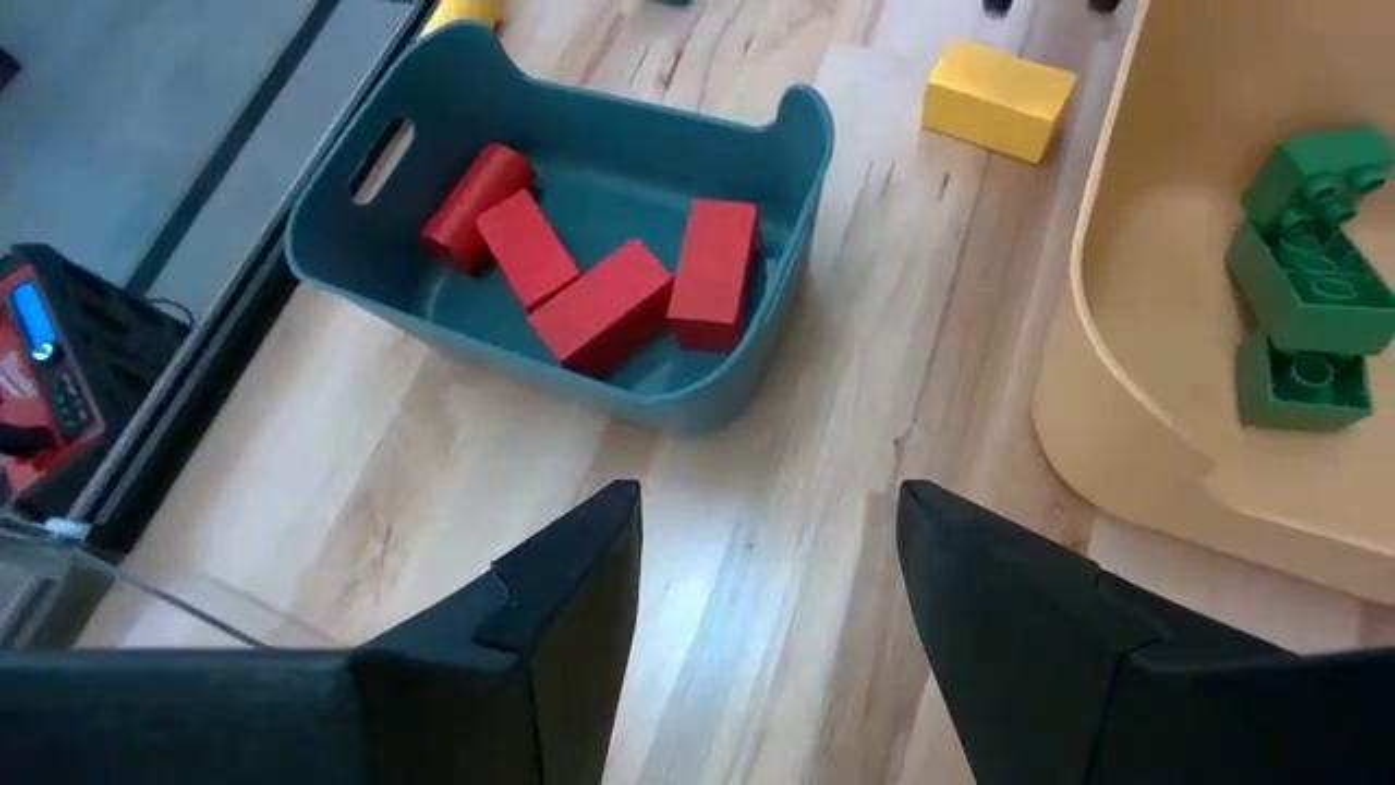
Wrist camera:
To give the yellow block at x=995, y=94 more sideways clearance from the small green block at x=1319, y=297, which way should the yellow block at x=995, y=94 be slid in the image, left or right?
Left.

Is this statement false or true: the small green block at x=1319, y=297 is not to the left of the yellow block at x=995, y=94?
True.

